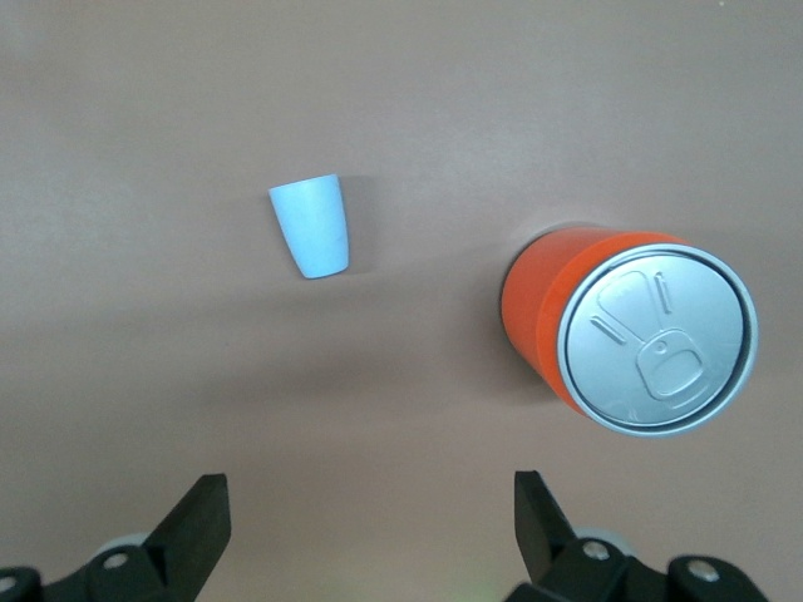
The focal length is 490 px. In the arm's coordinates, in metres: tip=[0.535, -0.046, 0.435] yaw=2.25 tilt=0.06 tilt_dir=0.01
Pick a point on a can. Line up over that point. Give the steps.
Can: at (634, 322)
Where the gripper would land: (405, 292)
Gap right in the picture ≈ 0.192 m
Gap up in the picture ≈ 0.004 m
Picture right, in the arm's axes = (cos(yaw), sin(yaw)) = (cos(2.25), sin(2.25)) = (-0.628, 0.778)
Picture up, in the arm's axes = (-sin(yaw), cos(yaw)) = (-0.778, -0.628)
Move = gap right · picture right + gap up · picture up = 0.192 · (-0.628, 0.778) + 0.004 · (-0.778, -0.628) = (-0.124, 0.147) m
New position = tip + move = (0.535, -0.046) + (-0.124, 0.147) = (0.411, 0.101) m
Distance to move = √((-0.124)² + 0.147²) = 0.192 m
Lined up to begin with (within 0.02 m)? 0.192 ≥ 0.02, so no
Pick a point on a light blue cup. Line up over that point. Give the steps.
Light blue cup: at (308, 206)
Where the gripper would land: (405, 292)
Gap right in the picture ≈ -0.102 m
Gap up in the picture ≈ 0.105 m
Picture right, in the arm's axes = (cos(yaw), sin(yaw)) = (cos(2.25), sin(2.25)) = (-0.628, 0.778)
Picture up, in the arm's axes = (-sin(yaw), cos(yaw)) = (-0.778, -0.628)
Move = gap right · picture right + gap up · picture up = -0.102 · (-0.628, 0.778) + 0.105 · (-0.778, -0.628) = (-0.018, -0.145) m
New position = tip + move = (0.535, -0.046) + (-0.018, -0.145) = (0.517, -0.191) m
Distance to move = √((-0.018)² + (-0.145)²) = 0.146 m
Lined up to begin with (within 0.02 m)? 0.146 ≥ 0.02, so no
